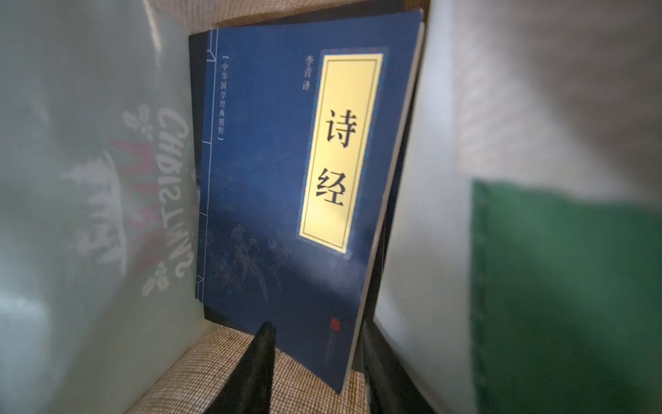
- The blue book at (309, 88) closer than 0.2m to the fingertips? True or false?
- true
